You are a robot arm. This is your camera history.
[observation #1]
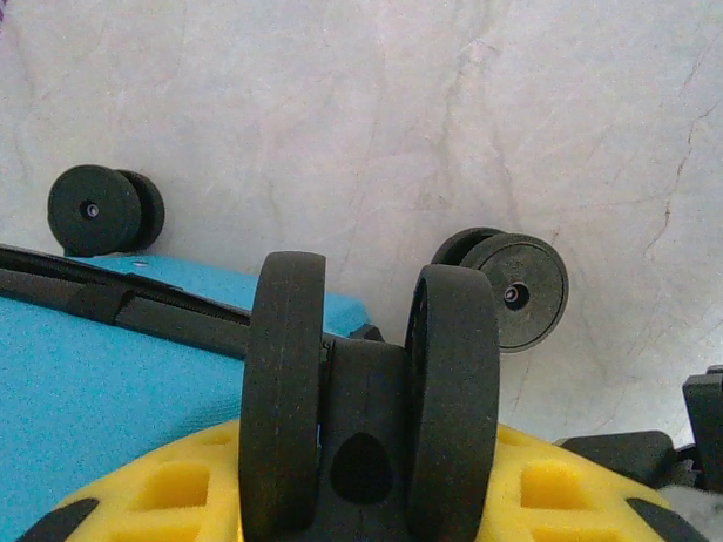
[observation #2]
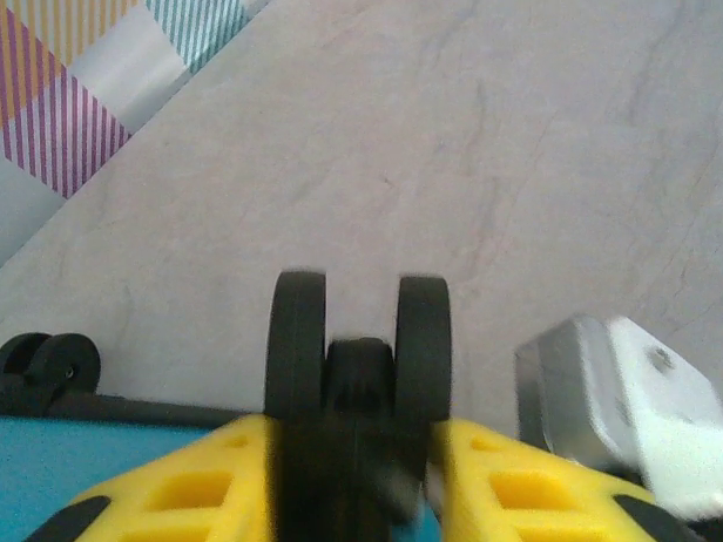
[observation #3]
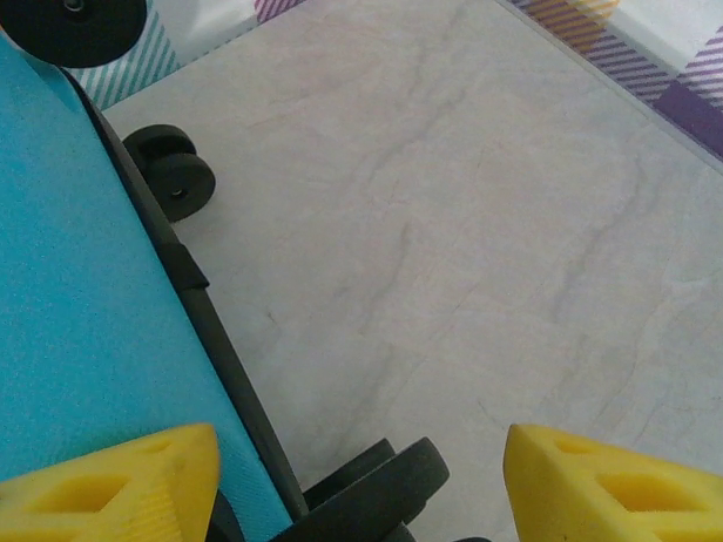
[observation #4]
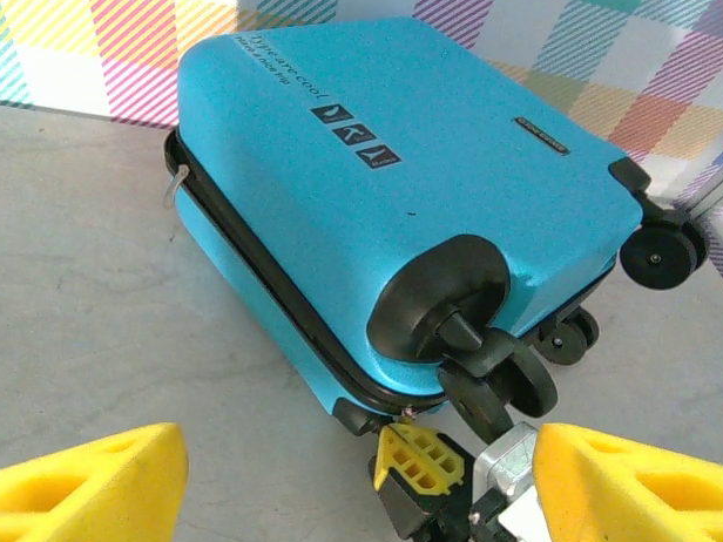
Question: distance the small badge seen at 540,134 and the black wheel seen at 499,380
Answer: 23.3cm

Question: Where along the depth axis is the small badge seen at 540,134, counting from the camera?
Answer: 38.9cm

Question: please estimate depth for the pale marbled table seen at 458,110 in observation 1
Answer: 26.0cm

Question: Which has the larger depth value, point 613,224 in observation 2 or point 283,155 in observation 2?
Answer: point 283,155 in observation 2

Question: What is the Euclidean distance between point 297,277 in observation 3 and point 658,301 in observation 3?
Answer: 26.6cm

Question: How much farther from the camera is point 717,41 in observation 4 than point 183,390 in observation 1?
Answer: 46.5cm

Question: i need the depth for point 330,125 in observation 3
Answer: 38.6cm

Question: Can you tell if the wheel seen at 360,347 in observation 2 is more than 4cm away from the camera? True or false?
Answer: true

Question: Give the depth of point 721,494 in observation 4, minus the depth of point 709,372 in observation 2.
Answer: -23.4cm

